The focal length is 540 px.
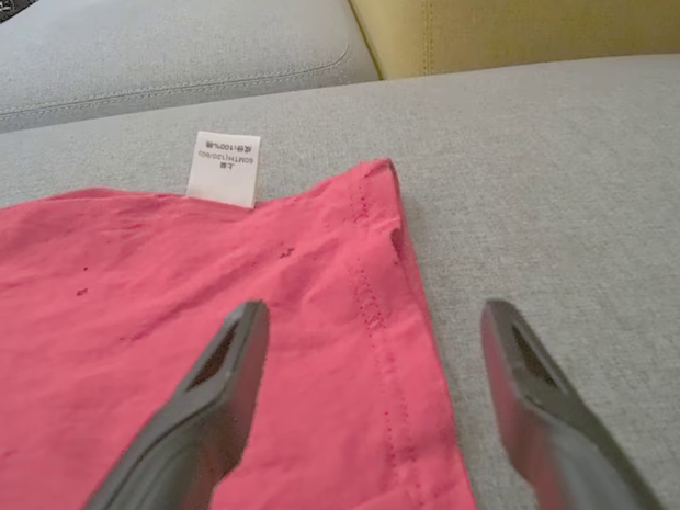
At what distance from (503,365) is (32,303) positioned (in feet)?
0.54

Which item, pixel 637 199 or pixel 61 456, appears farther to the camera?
pixel 637 199

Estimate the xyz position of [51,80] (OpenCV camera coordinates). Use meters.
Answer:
(-0.292, -0.177, 0.564)

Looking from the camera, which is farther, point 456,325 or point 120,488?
point 456,325

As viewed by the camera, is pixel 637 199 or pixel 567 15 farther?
pixel 567 15

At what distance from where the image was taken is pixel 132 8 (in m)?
0.70

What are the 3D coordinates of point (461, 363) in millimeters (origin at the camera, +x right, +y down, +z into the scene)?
(35, 31, 154)

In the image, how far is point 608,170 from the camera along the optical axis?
23.0cm

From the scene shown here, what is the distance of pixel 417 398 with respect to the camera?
0.456 feet

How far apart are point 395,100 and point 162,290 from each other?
0.20 m

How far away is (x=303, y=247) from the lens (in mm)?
196

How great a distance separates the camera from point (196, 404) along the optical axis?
0.268ft

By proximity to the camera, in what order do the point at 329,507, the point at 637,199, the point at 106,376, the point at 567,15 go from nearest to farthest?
the point at 329,507, the point at 106,376, the point at 637,199, the point at 567,15

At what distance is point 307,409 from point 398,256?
61mm

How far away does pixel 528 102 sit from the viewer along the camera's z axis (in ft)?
1.00

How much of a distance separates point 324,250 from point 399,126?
121 mm

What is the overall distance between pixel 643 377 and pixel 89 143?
29.7 cm

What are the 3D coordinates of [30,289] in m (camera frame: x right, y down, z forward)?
(-0.109, 0.012, 0.195)

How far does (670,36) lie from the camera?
0.49 m

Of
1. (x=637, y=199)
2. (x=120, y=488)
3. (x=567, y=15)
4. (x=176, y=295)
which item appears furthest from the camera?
(x=567, y=15)

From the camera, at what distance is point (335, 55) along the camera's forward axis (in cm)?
58.3

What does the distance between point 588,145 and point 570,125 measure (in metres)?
0.03

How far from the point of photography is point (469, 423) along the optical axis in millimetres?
139
